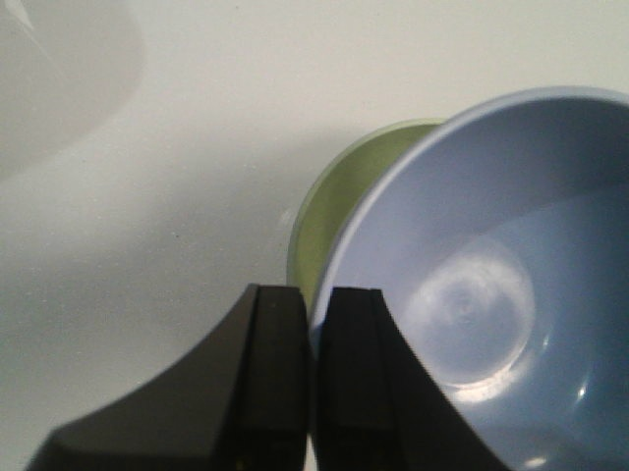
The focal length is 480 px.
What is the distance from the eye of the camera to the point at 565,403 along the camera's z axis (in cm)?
16.2

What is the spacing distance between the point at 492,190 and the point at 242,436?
0.11m

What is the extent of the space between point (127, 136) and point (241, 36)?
0.08m

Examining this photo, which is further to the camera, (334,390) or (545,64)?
(545,64)

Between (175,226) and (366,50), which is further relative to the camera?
(366,50)

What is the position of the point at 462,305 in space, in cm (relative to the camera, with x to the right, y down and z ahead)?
(4.9, 3.1, 16.2)

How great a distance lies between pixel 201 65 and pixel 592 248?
0.652ft

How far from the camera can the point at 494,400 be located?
16.3 centimetres

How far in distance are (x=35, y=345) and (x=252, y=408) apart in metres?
0.20

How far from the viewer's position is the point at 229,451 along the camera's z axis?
0.224 ft

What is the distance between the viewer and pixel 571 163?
14.8 cm

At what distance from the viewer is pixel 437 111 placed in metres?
0.27

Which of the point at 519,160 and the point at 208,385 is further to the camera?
the point at 519,160

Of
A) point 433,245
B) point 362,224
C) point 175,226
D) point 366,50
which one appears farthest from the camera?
point 366,50

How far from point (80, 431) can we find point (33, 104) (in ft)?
0.72

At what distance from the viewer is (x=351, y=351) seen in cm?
9.1

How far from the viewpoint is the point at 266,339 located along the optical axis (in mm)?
95

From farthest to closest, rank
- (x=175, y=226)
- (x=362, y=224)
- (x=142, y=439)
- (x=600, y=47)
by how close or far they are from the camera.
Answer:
(x=600, y=47) > (x=175, y=226) > (x=362, y=224) > (x=142, y=439)

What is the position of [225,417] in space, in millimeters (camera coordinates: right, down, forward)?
(-13, 29, 68)

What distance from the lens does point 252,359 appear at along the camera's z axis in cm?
8.8

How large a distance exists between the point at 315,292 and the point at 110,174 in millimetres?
166

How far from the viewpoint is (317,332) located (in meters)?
0.10

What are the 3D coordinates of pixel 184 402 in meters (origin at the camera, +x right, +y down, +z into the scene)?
(-0.019, 0.028, 0.071)
